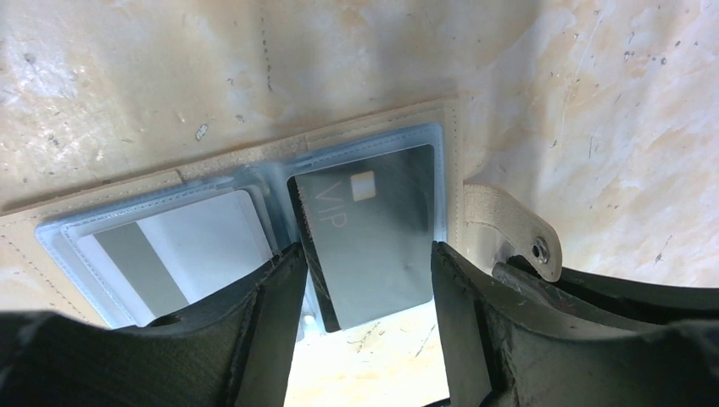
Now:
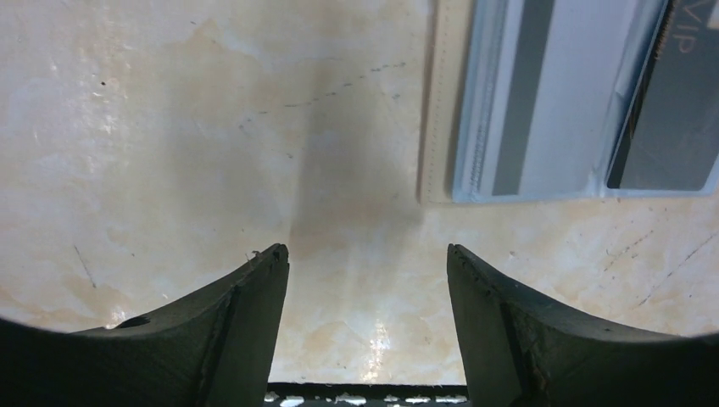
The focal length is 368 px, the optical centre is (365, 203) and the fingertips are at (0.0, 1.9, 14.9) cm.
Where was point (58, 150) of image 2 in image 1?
out of view
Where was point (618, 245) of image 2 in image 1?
[358, 334]
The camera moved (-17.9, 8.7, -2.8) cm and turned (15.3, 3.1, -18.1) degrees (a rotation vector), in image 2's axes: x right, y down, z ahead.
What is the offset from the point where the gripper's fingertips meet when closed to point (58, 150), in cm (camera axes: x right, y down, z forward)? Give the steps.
In image 1: out of view, so can't triangulate
Depth by eye ≈ 13.2 cm
Right of the camera ≈ -11.2 cm
Down from the camera ≈ -1.9 cm
Offset = (right, down, depth) - fingertips = (-11.2, -1.9, 13.2) - (0.0, 1.9, 14.9) = (-11.2, -3.8, -1.7) cm
Is that point where the fingertips would close? no
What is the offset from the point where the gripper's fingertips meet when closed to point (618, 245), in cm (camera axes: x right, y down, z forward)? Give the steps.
In image 1: (358, 334)
Lens distortion: small
With the camera's turn undone = (358, 334) rotated by (-15.3, -3.1, 18.1) degrees = (272, 445)
Disparity in x = 272 - 618 = -346 px
Pixels from centre = 272 - 365 = -93 px
Depth = (focal length * move right - pixels from centre * move ahead) / disparity = (368 * (-17.9) - (-93) * (-2.8)) / (-346) = (-6587.2 - 260.4) / (-346) = -6847.6 / (-346) = 19.8 cm
Right of the camera ≈ 13.8 cm
Down from the camera ≈ 2.3 cm
Offset = (right, down, depth) - fingertips = (13.8, 2.3, 19.8) - (0.0, 1.9, 14.9) = (13.8, 0.4, 4.9) cm
Is that point where the fingertips would close? no
